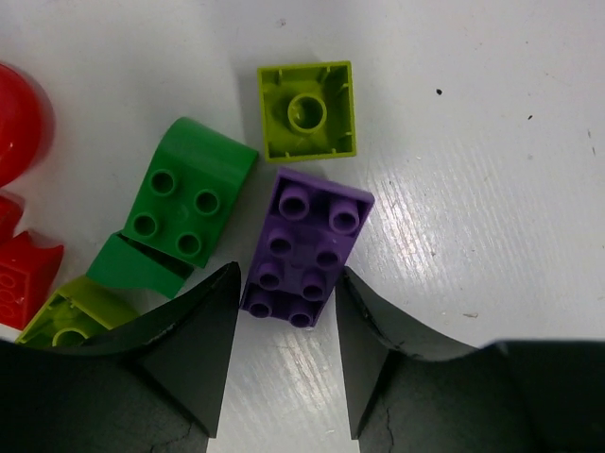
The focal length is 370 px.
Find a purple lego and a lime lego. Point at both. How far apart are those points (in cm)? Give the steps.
Purple lego: at (307, 241), depth ≈ 12.7 cm
Lime lego: at (307, 111), depth ≈ 12.8 cm
Gap across the image ≈ 4.5 cm
Depth gap = 12.8 - 12.7 = 0.1 cm
Straight-line distance = √(gap across the image² + depth gap²) = √(4.5² + 0.1²) = 4.5 cm
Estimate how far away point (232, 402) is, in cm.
16.2
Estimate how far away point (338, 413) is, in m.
0.17
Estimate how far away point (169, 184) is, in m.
0.13
